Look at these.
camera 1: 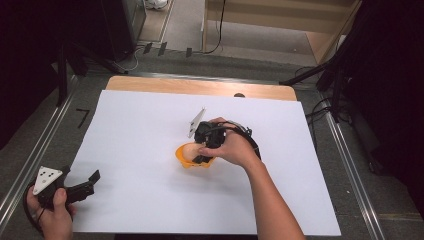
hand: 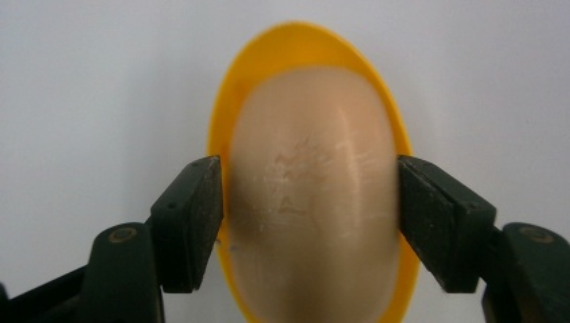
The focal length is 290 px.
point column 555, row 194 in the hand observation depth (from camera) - 15 centimeters
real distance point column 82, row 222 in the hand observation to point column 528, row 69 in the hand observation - 27 centimeters
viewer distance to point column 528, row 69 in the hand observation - 16 centimeters
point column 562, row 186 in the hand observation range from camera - 15 centimeters
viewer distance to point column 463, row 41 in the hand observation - 17 centimeters
